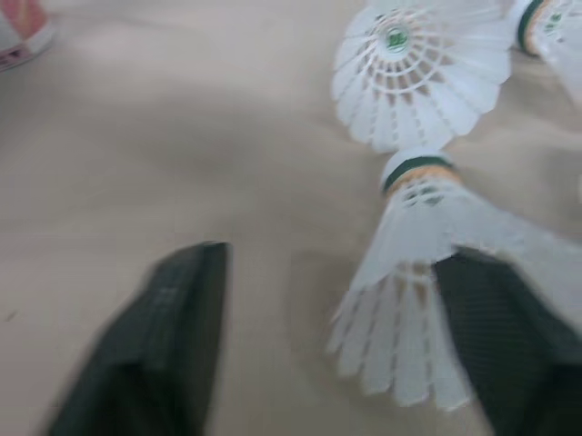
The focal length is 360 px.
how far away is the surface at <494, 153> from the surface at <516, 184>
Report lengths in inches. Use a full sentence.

A straight line from the surface at <516, 184> to the surface at <494, 153> would be 0.7 in long.

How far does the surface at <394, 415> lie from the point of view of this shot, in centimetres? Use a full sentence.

The z-distance from the camera to the surface at <394, 415> is 8.6 cm.

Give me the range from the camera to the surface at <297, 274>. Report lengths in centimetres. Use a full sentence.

Seen from the camera, the surface at <297, 274> lies at a depth of 11.6 cm.

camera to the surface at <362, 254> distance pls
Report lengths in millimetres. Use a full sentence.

The range from the camera to the surface at <362, 254> is 123 mm.

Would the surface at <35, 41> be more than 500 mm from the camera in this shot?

No.

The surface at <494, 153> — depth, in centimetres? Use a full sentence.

The estimated depth of the surface at <494, 153> from the camera is 15.0 cm.

